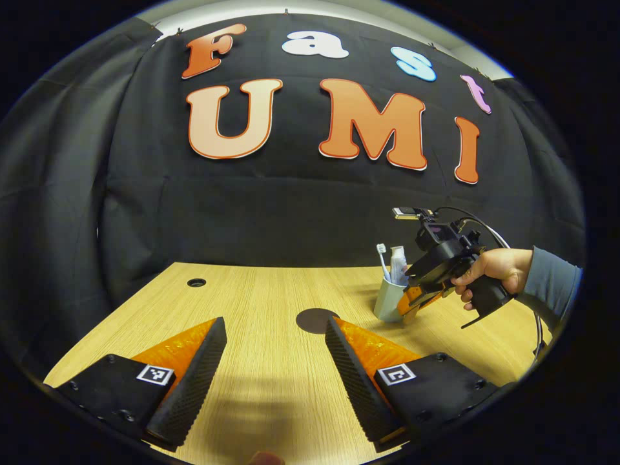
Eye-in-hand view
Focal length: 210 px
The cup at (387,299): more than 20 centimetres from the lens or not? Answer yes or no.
Yes
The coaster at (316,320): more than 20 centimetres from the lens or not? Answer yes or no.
Yes
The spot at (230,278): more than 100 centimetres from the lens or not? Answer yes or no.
No
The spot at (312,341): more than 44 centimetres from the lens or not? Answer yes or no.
No
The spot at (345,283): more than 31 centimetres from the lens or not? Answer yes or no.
Yes
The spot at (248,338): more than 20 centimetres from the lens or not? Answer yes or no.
Yes
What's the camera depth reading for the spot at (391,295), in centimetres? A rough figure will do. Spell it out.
Forty centimetres
